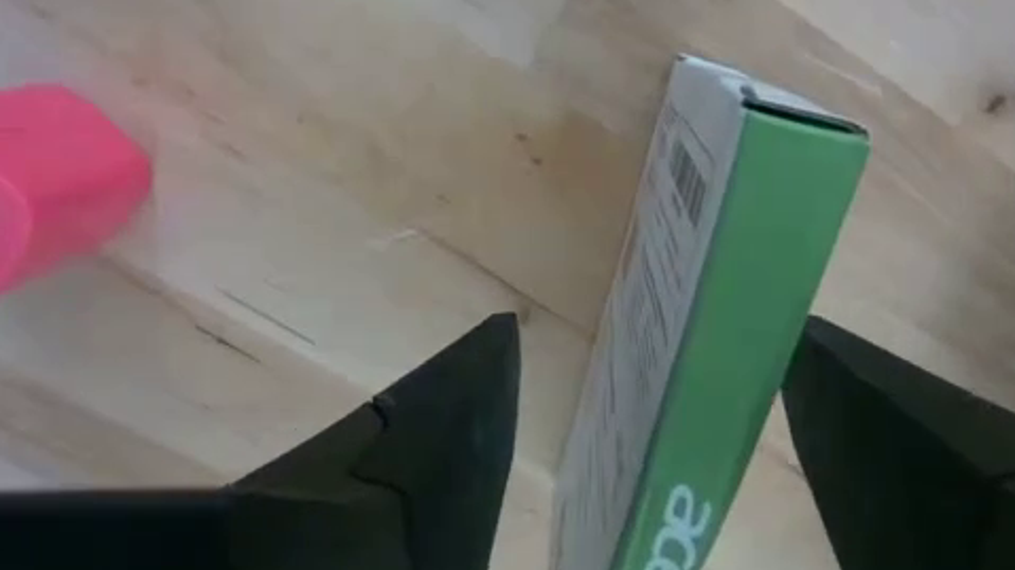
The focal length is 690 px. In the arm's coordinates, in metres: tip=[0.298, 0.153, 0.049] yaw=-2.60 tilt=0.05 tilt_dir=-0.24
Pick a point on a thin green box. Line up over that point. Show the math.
Thin green box: at (755, 164)
Spot straight below the gripper: (663, 350)
Error right in the image ≈ 0.006 m
Error up in the image ≈ 0.036 m
Image right, in the arm's axes = (cos(yaw), sin(yaw)) = (cos(-2.60), sin(-2.60)) = (-0.857, -0.516)
Image up, in the arm's axes = (-sin(yaw), cos(yaw)) = (0.516, -0.857)
Move = error right × image right + error up × image up = 0.006 × (-0.857, -0.516) + 0.036 × (0.516, -0.857) = (0.013, -0.034) m
Goal = tip + move = (0.298, 0.153) + (0.013, -0.034) = (0.311, 0.119) m
Length of the move = √(0.013² + (-0.034)²) = 0.036 m
Already lined up (within 0.02 m)? 0.036 ≥ 0.02, so no
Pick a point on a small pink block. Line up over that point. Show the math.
Small pink block: at (34, 168)
Spot straight below the gripper: (663, 350)
Error right in the image ≈ -0.118 m
Error up in the image ≈ 0.022 m
Image right, in the arm's axes = (cos(yaw), sin(yaw)) = (cos(-2.60), sin(-2.60)) = (-0.857, -0.516)
Image up, in the arm's axes = (-sin(yaw), cos(yaw)) = (0.516, -0.857)
Move = error right × image right + error up × image up = -0.118 × (-0.857, -0.516) + 0.022 × (0.516, -0.857) = (0.112, 0.042) m
Goal = tip + move = (0.298, 0.153) + (0.112, 0.042) = (0.410, 0.195) m
Length of the move = √(0.112² + 0.042²) = 0.120 m
Already lined up (within 0.02 m)? 0.120 ≥ 0.02, so no
